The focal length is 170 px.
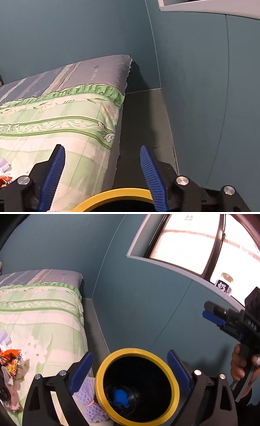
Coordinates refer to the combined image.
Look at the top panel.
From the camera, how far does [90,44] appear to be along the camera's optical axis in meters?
1.662

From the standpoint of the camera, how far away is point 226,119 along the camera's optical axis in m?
0.277

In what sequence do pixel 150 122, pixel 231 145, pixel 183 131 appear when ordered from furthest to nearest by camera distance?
1. pixel 150 122
2. pixel 183 131
3. pixel 231 145

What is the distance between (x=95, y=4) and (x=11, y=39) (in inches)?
45.11

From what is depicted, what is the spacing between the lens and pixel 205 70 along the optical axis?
359 millimetres

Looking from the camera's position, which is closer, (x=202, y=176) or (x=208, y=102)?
(x=208, y=102)

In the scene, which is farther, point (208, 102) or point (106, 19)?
point (106, 19)

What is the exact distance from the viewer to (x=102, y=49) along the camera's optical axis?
169.2 centimetres

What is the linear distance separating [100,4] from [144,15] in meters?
0.445

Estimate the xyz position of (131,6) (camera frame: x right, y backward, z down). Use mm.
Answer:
(48, -1447, -953)

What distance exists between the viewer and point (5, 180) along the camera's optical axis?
1.179ft

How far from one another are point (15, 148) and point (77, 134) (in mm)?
302

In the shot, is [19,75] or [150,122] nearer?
[150,122]

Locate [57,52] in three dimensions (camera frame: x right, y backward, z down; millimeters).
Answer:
(-796, -1705, -604)

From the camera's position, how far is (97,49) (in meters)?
1.689

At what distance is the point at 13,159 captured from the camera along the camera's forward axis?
0.520 meters

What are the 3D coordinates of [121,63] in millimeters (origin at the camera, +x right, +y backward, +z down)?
(-67, -1453, -370)

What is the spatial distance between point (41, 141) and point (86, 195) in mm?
303

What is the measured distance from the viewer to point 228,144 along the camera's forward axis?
0.268 meters

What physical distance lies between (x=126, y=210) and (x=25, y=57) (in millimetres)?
2057

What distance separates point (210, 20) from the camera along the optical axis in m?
0.258

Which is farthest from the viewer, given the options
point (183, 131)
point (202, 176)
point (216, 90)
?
point (183, 131)

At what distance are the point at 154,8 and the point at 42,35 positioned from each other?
1.298m
